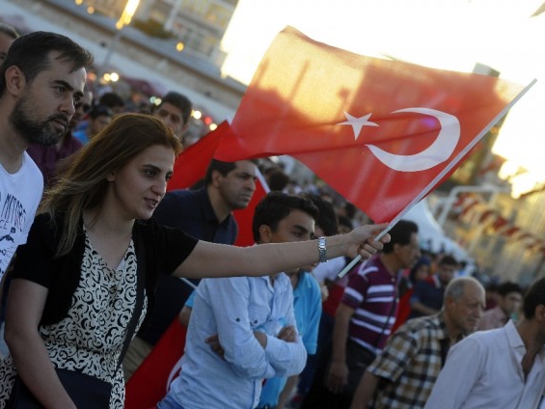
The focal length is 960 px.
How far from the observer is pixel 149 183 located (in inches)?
135

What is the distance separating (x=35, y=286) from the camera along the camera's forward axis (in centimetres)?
316

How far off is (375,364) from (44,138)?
3.44 meters

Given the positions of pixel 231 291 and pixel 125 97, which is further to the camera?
pixel 125 97

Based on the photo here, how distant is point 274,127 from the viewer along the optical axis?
4.50 m

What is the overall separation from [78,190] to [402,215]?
138cm

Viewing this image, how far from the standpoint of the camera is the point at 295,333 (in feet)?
15.1

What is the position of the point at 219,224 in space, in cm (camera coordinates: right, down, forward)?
(-34, 13, 624)

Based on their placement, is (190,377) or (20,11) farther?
(20,11)

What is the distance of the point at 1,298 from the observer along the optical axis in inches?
134

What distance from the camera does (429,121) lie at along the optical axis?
4.32m

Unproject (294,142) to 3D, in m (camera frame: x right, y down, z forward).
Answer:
(0.10, -0.29, 4.46)

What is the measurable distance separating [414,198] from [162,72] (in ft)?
229

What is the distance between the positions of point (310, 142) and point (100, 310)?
5.09 ft

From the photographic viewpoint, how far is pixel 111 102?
421 inches

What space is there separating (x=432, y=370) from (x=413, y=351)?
0.58 feet

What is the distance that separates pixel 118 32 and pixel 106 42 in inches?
634

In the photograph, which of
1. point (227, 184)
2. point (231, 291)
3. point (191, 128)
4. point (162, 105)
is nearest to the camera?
point (231, 291)

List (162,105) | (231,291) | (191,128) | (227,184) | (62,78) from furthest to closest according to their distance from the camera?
(191,128)
(162,105)
(227,184)
(231,291)
(62,78)

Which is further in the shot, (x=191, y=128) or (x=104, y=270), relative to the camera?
(x=191, y=128)

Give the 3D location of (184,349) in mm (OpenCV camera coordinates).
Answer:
(-429, 709, 4697)

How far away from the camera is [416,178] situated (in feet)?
13.7

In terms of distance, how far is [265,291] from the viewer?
4465 millimetres
